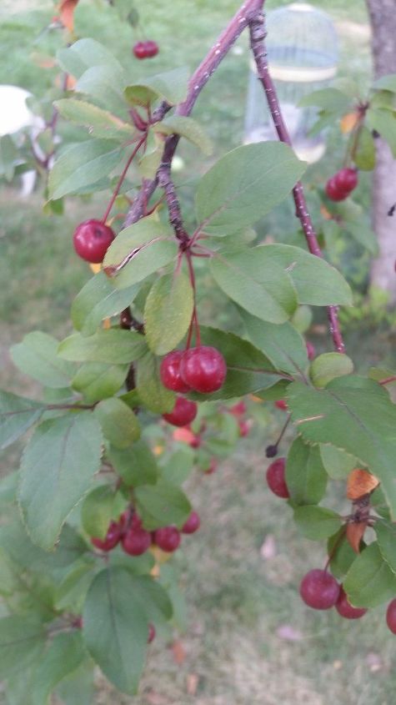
**Question:** The dark red fruit near (203, 369) closer than 20 centimetres to the lens?
**Answer:** no

**Question:** How far is the dark red fruit near (203, 369) from the surface at (318, 596)?
**Answer:** around 13.5 centimetres

**Question:** Work out which of the green leaf near (57, 472) and the surface at (318, 596) is closer to the camera.
**Answer:** the green leaf near (57, 472)

**Question:** Distance from camera to the surface at (256, 32): does it exceed 70 centimetres?
**Answer:** no

